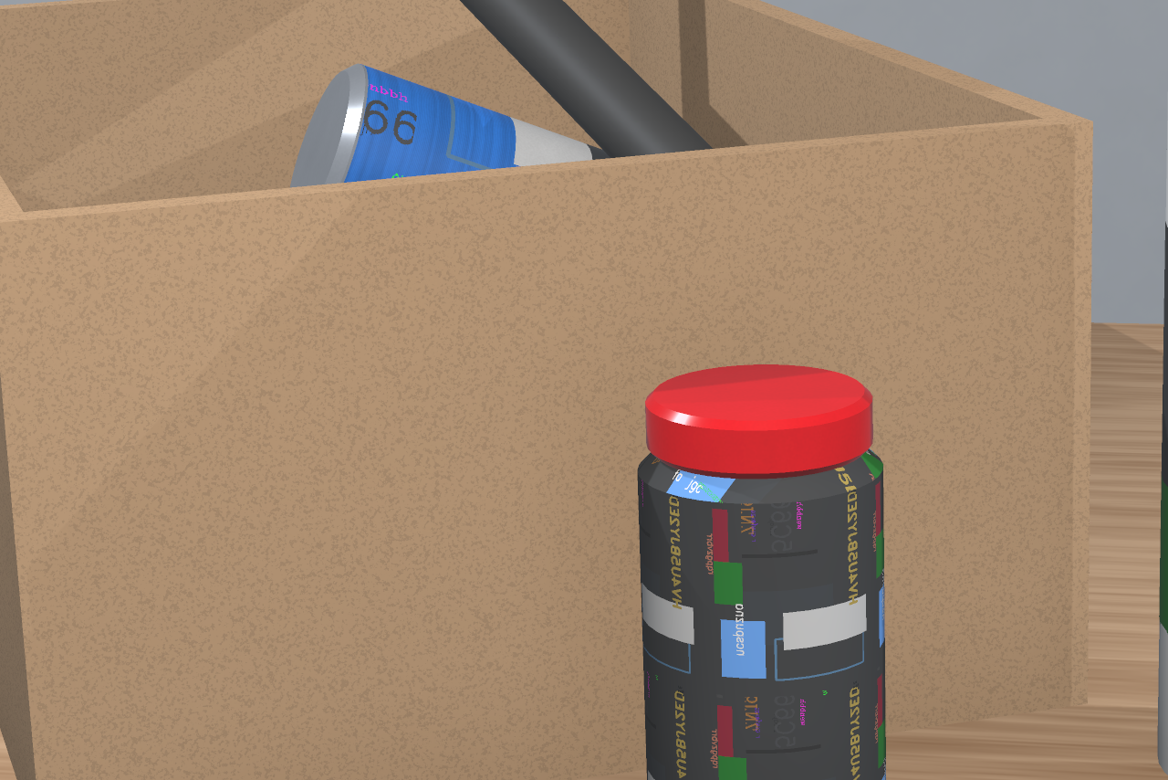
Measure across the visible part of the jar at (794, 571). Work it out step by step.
Actual size: about 6.2 cm
Edge pixels: (641, 573), (883, 571)
Size in the image = sqrt((883 - 641)^2 + (573 - 571)^2) = 242 px
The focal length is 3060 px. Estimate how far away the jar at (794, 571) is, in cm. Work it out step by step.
Distance = focal length * actual size / size in the image = 3060 * 6.2 / 242 = 78.4 cm
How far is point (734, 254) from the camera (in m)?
0.816
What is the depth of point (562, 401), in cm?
81.2
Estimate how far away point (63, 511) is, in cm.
78.0
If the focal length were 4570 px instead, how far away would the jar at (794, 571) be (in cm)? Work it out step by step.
Distance = focal length * actual size / size in the image = 4570 * 6.2 / 242 = 117.1 cm
